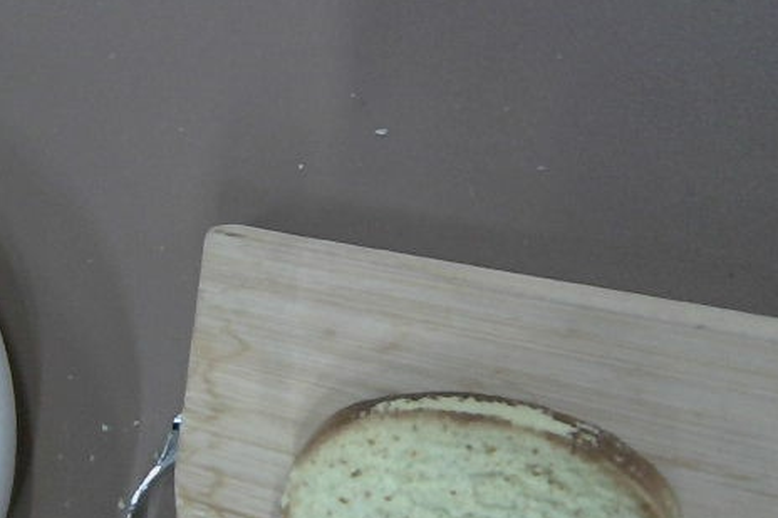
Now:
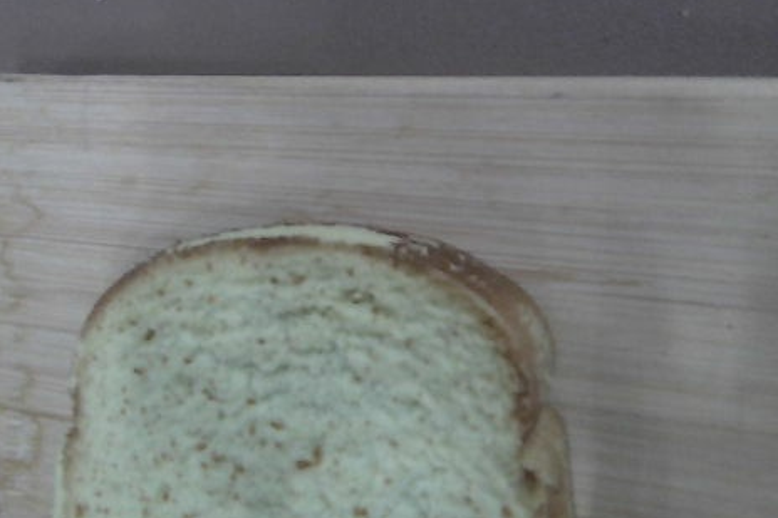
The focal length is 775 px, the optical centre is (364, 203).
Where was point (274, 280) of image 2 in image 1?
[469, 447]
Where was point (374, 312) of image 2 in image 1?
[550, 484]
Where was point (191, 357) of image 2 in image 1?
[391, 496]
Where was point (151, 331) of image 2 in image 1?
[358, 470]
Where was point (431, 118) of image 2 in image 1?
[596, 326]
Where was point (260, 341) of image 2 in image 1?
[452, 492]
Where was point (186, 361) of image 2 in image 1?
[387, 498]
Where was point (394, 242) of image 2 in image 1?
[571, 431]
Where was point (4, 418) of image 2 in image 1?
[191, 508]
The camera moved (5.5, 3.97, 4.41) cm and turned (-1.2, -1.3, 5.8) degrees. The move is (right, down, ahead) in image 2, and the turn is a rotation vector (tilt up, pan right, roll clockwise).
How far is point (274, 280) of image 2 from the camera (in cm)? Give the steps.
Same point in image 1: (469, 447)
Lens distortion: small
Corrected for the turn = (469, 447) rotated by (1.2, 1.3, -5.8) degrees = (510, 417)
Disparity in x = 510 − 274 = 236 px
Pixels from centre = 510 − 364 = 146 px
Depth = (focal length × move right − pixels from centre × move ahead) ÷ disparity = (775 × 5.5 − 146 × 4.41) ÷ 236 = (4262.5 − 643.86) ÷ 236 = 3618.64 ÷ 236 = 15.3 cm
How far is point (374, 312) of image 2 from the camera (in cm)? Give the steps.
Same point in image 1: (550, 484)
Lens distortion: small
Corrected for the turn = (550, 484) rotated by (1.2, 1.3, -5.8) degrees = (594, 446)
Disparity in x = 594 − 374 = 220 px
Pixels from centre = 594 − 364 = 230 px
Depth = (focal length × move right − pixels from centre × move ahead) ÷ disparity = (775 × 5.5 − 230 × 4.41) ÷ 220 = (4262.5 − 1014.3) ÷ 220 = 3248.2 ÷ 220 = 14.8 cm
